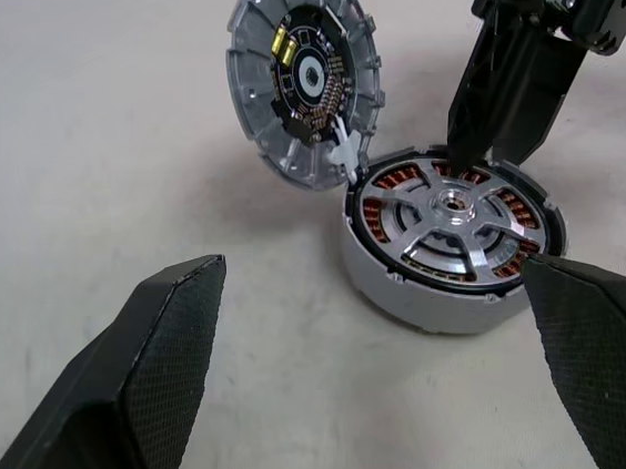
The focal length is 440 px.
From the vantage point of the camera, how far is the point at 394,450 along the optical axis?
13.1 centimetres

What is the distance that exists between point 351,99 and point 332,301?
0.081 metres

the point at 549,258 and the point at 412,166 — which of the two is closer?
the point at 549,258

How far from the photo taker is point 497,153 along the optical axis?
18.7 cm

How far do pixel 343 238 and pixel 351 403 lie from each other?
5.9cm

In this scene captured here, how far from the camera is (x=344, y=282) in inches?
6.86

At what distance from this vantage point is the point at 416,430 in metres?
0.135

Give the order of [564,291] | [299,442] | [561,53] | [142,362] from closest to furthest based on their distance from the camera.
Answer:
[142,362] → [564,291] → [299,442] → [561,53]

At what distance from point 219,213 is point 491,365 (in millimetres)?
128

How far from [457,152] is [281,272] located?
0.294 ft

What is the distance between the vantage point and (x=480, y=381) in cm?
14.6

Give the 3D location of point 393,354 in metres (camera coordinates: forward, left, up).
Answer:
(0.153, -0.028, -0.042)

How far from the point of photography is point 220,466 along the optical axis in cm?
12.6

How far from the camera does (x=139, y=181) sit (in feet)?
0.695

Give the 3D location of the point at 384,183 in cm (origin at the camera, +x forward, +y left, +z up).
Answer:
(18.2, -3.0, 2.1)

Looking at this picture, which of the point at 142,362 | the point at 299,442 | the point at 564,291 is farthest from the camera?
the point at 299,442

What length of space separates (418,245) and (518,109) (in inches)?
3.08

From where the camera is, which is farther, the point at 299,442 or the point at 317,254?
the point at 317,254

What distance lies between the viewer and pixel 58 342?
15.3 centimetres

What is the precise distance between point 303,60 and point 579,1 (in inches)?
3.86

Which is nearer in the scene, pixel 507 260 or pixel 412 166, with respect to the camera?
pixel 507 260

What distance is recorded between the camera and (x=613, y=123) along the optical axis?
0.865 feet

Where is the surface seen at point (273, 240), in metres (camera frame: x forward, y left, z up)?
(0.189, 0.017, -0.002)
